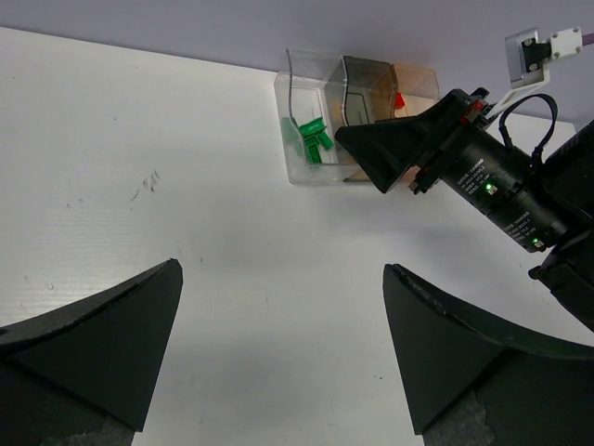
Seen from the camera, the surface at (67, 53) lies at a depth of 16.1 in.
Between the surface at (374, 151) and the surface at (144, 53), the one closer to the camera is the surface at (374, 151).
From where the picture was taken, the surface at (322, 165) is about 16.5 in away.
